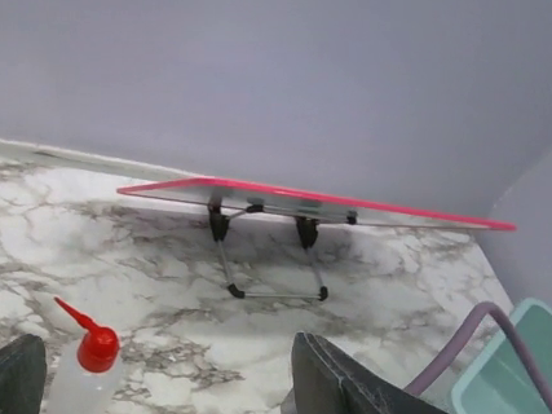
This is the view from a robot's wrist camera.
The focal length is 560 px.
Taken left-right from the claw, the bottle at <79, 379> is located 9.6 cm to the left.
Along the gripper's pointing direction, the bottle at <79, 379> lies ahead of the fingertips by 16.5 cm.
